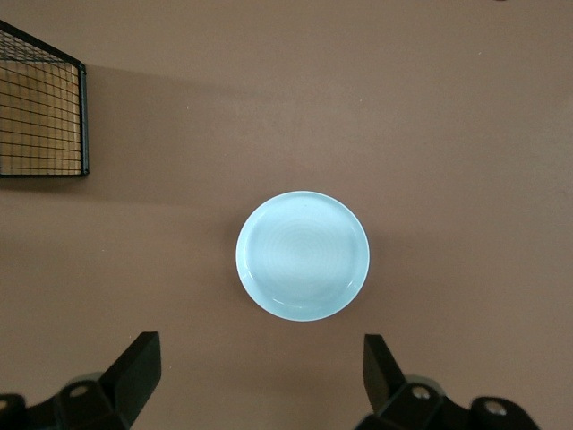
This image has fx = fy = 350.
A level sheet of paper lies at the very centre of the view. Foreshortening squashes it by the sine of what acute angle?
about 82°
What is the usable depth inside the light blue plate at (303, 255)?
about 1.8 centimetres
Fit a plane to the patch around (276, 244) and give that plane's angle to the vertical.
about 88°
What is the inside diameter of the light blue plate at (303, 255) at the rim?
about 17.0 centimetres
